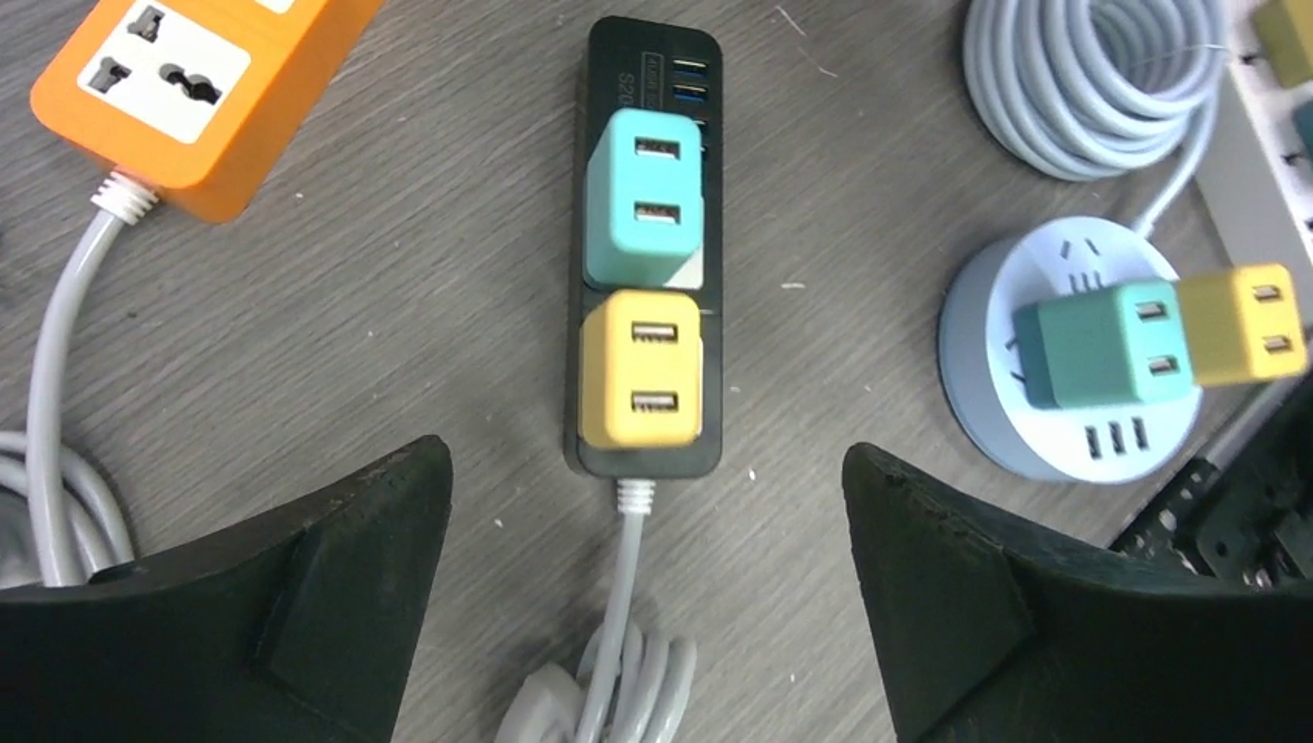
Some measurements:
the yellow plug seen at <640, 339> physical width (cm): 3
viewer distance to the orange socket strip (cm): 20
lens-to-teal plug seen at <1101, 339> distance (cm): 22
